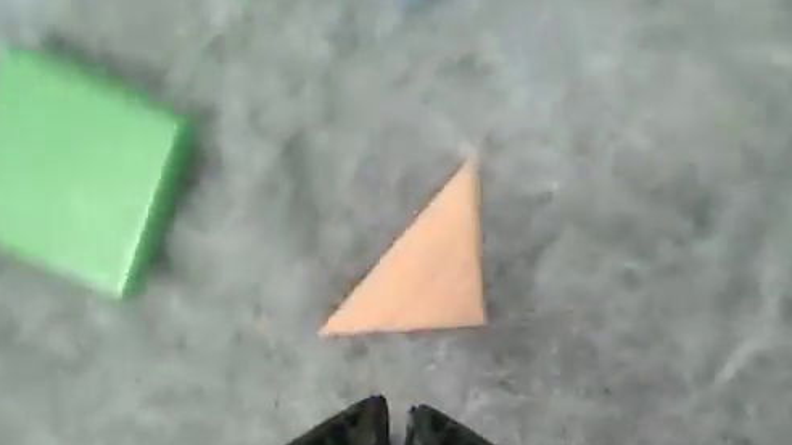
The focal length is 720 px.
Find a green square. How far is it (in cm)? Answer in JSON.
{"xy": [74, 163], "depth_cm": 13.4}
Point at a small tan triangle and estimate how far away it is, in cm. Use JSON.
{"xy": [425, 282], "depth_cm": 15.7}
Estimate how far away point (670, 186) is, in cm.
15.7
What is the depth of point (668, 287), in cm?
16.3
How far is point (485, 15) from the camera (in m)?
0.144
